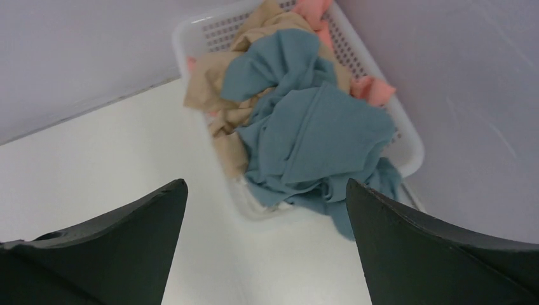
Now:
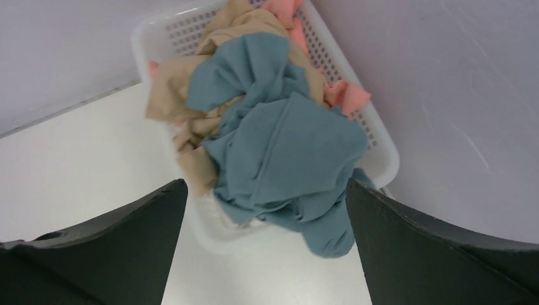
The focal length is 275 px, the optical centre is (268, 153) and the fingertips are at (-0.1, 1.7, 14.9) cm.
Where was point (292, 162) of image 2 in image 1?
[323, 144]
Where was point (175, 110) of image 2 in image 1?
[211, 100]
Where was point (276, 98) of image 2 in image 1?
[307, 87]
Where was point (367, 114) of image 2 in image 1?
[392, 107]
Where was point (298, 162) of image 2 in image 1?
[328, 145]
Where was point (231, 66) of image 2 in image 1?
[264, 59]
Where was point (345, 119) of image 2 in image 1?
[372, 107]
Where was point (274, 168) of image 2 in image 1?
[306, 149]
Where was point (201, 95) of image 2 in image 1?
[235, 86]
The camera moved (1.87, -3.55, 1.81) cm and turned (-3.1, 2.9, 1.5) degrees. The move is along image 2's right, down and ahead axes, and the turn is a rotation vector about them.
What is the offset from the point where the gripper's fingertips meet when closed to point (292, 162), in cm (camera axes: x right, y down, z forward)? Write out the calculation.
Match in image 1: (323, 144)
Lens distortion: small
Corrected for the turn = (323, 144) rotated by (3.1, -2.9, -1.5) degrees = (308, 128)
Disparity in y = 128 - 162 = -34 px
Pixels from centre = 128 - 153 = -25 px
Depth = (focal length × move down - pixels from centre × move ahead) / disparity = (275 × (-3.55) - (-25) × 1.81) / (-34) = (-976.25 - (-45.25)) / (-34) = -931 / (-34) = 27.4 cm
Right of the camera = (x - centre x) × depth / focal length = (292 - 268) × 27.4 / 275 = 2.4 cm
Down from the camera = (y - centre y) × depth / focal length = (162 - 153) × 27.4 / 275 = 0.9 cm
Offset = (right, down, depth) - fingertips = (2.4, 0.9, 27.4) - (-0.1, 1.7, 14.9) = (2.5, -0.8, 12.5) cm
Between the fingers? no
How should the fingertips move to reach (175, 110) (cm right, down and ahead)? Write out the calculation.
Match in image 1: (211, 100)
Lens distortion: small
Corrected for the turn = (211, 100) rotated by (3.1, -2.9, -1.5) degrees = (194, 85)
Disparity in y = 85 - 110 = -25 px
Pixels from centre = 85 - 153 = -68 px
Depth = (focal length × move down - pixels from centre × move ahead) / disparity = (275 × (-3.55) - (-68) × 1.81) / (-25) = (-976.25 - (-123.08)) / (-25) = -853.17 / (-25) = 34.1 cm
Right of the camera = (x - centre x) × depth / focal length = (175 - 268) × 34.1 / 275 = -11.5 cm
Down from the camera = (y - centre y) × depth / focal length = (110 - 153) × 34.1 / 275 = -5.3 cm
Offset = (right, down, depth) - fingertips = (-11.5, -5.3, 34.1) - (-0.1, 1.7, 14.9) = (-11.4, -7.0, 19.2) cm
Between the fingers? no
